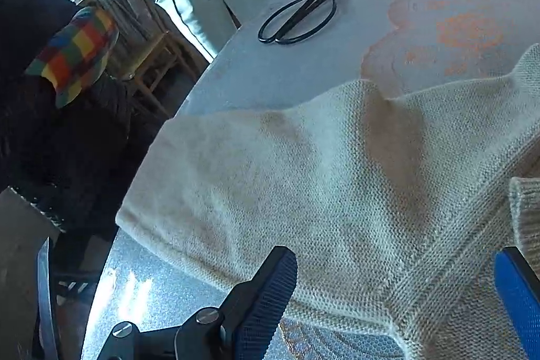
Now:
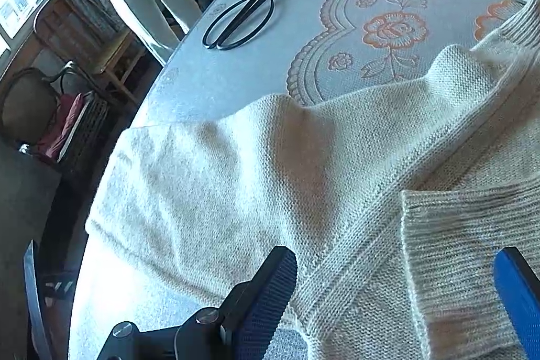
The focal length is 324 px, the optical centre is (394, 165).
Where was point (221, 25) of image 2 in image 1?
[278, 21]
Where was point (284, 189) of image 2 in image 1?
[377, 176]
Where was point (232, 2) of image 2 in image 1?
[288, 1]
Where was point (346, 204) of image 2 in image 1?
[445, 194]
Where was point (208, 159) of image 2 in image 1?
[274, 148]
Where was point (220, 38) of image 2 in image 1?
[278, 33]
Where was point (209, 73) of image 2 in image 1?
[266, 67]
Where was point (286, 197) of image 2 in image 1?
[380, 185]
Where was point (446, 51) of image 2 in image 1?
[533, 49]
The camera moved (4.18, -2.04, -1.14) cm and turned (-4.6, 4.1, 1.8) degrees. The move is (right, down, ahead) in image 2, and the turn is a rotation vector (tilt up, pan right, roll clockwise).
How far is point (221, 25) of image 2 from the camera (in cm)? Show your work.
In image 1: (278, 21)
Lens distortion: too large to triangulate
Depth by eye ≈ 31.6 cm
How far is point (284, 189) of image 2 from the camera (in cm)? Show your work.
In image 1: (377, 176)
Lens distortion: too large to triangulate
Depth by eye ≈ 17.7 cm
